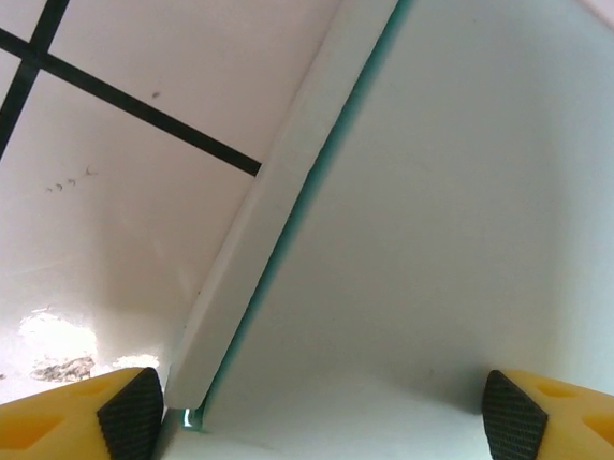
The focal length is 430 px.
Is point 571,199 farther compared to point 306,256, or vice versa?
point 571,199

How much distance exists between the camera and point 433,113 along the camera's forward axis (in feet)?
0.35

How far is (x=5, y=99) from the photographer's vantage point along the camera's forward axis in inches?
3.82

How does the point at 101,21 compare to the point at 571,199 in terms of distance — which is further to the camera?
the point at 571,199

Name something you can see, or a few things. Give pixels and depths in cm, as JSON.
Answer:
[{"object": "thin edge strip", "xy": [281, 205], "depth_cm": 9.9}]

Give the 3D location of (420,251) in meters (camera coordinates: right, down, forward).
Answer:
(0.029, 0.005, 0.107)

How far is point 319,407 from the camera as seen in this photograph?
99 millimetres

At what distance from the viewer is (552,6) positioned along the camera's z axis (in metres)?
0.12

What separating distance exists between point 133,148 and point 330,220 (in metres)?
0.05

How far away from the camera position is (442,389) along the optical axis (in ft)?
0.35

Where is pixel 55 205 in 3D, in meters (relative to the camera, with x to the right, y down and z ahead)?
(-0.061, -0.006, 0.104)

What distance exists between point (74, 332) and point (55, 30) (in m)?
0.07

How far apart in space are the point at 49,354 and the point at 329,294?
0.247ft

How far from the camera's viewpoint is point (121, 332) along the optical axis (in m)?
0.11

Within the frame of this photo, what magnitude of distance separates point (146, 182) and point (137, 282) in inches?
1.04

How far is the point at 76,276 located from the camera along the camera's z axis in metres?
0.11

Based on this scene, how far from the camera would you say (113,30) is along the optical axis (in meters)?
0.10
